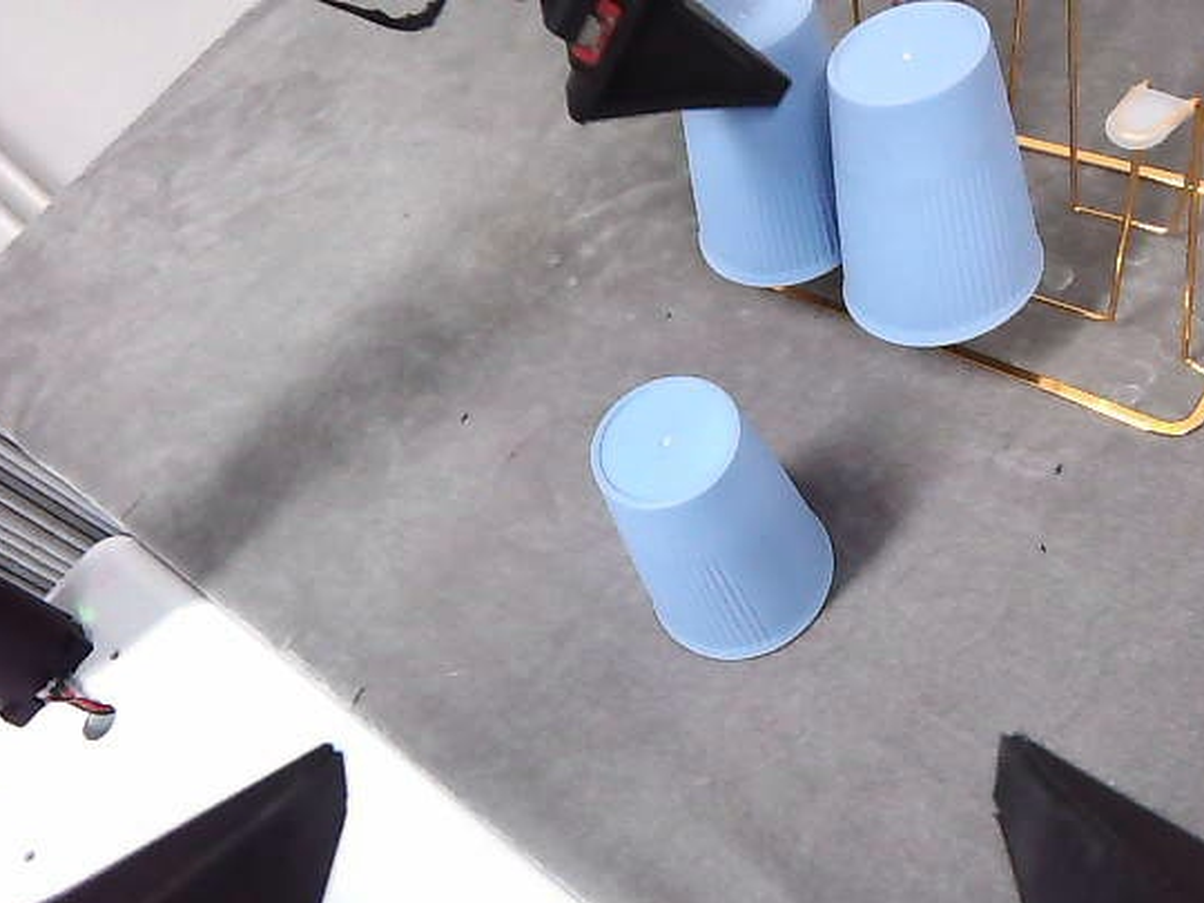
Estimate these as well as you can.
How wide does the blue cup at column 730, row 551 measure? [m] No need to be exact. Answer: 0.07 metres
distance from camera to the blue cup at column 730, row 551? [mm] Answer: 366 millimetres
